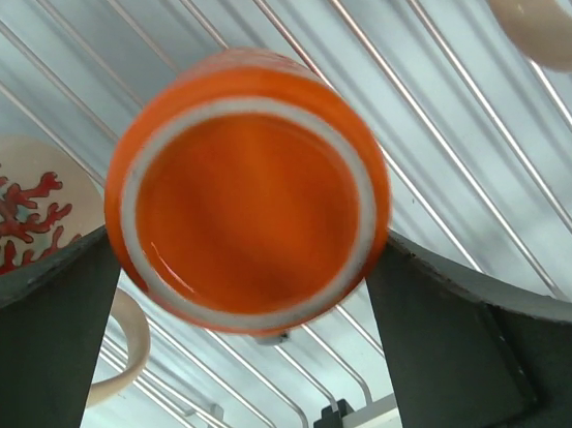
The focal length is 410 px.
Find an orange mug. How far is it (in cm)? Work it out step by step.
Pixel: (247, 189)
Endpoints: (146, 293), (348, 107)
Apparent size = √((348 − 146)² + (293 − 107)²) = 275 px
Real size ≈ 7.7 cm
Depth = focal length × real size / apparent size = 410 × 7.7 / 275 = 11.5 cm
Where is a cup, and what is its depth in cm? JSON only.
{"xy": [528, 11], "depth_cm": 12.9}
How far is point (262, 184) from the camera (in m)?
0.109
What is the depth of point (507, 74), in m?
0.208
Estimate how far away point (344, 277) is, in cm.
11.6
